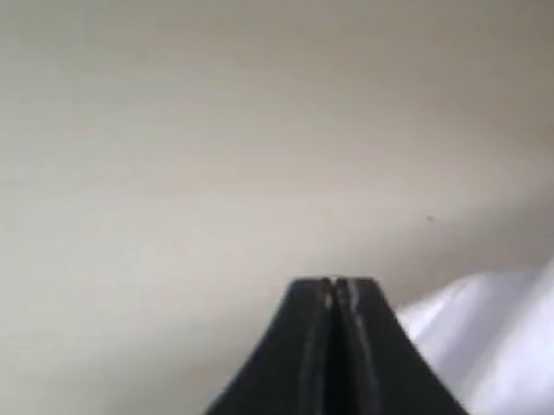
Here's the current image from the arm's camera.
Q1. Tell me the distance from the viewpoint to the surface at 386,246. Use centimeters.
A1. 29.5 centimeters

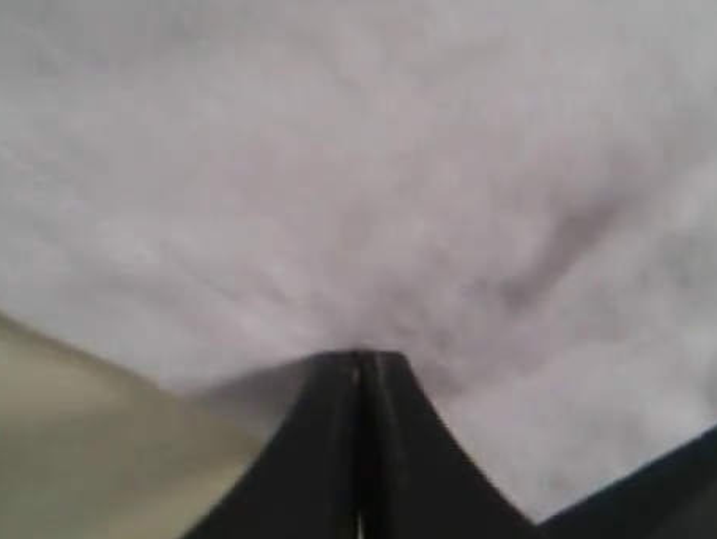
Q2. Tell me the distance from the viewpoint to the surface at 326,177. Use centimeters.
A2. 10.4 centimeters

